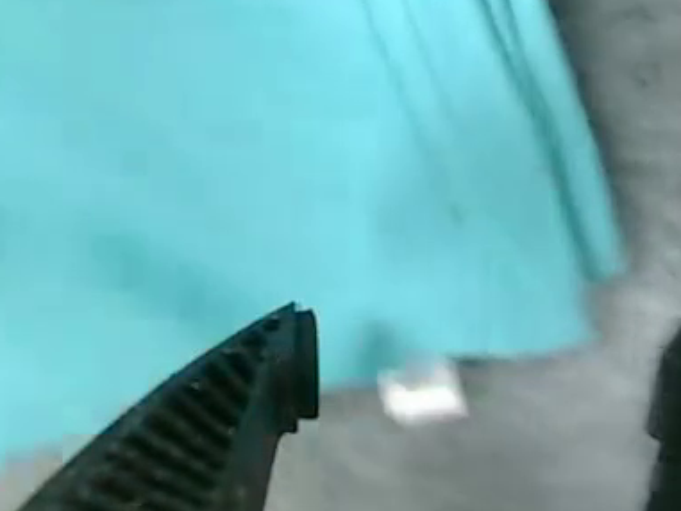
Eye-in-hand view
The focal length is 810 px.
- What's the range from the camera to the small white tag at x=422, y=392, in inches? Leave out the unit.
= 6.6
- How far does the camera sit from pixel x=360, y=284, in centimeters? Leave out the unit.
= 16.1
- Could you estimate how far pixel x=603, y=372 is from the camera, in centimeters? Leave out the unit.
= 16.4
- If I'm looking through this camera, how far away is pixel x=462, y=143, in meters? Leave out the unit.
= 0.144
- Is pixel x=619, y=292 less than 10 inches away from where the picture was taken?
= Yes.
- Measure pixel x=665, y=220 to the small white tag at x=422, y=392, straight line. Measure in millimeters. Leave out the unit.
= 59
